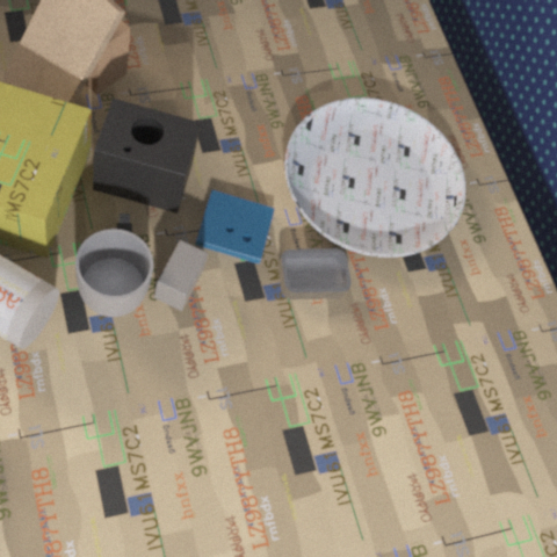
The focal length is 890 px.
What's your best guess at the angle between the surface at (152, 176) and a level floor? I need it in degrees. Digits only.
90
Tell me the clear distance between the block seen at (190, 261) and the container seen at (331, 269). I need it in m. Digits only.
0.082
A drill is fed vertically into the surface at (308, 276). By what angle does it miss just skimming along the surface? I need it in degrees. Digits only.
90
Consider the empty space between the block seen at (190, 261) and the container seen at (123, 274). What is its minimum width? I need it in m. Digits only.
0.007
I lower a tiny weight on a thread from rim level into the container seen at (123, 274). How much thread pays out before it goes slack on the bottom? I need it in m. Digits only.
0.052
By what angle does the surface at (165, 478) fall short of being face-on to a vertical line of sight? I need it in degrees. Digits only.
0
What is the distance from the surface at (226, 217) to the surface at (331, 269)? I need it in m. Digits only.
0.127
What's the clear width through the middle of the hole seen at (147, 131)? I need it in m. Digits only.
0.034
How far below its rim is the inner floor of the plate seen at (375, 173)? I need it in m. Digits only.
0.019
